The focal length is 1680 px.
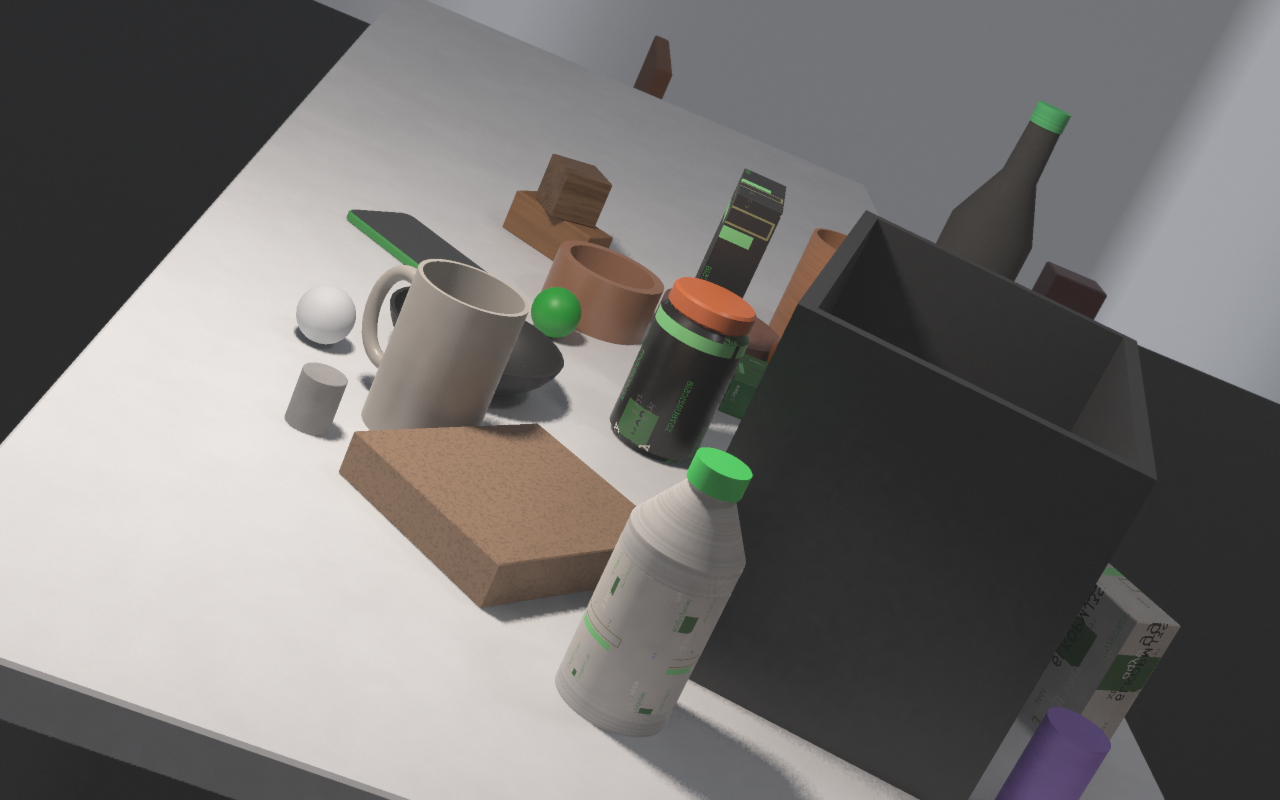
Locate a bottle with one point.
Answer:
[658, 600]

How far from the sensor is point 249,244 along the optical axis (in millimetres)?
1242

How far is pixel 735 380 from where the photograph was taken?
1.323 meters

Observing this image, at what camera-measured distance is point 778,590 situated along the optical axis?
35.58 inches

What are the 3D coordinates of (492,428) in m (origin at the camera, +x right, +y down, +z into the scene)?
(-0.092, 0.018, 1.050)

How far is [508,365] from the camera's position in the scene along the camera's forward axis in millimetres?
1217

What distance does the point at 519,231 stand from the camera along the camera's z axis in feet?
4.990

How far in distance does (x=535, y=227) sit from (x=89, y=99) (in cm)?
255.4

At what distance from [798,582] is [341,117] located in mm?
908

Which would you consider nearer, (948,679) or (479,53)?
(948,679)

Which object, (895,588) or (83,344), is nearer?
(895,588)

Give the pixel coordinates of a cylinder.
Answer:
(316, 399)

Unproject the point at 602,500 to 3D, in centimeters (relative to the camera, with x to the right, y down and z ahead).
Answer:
(-2.3, 6.1, 102.2)

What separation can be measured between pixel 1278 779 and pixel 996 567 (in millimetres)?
2490

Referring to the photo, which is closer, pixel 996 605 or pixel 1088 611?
pixel 996 605

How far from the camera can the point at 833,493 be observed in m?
0.881

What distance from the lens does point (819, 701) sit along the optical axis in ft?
3.002

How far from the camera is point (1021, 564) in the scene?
867 millimetres

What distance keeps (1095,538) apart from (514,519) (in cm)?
31.8
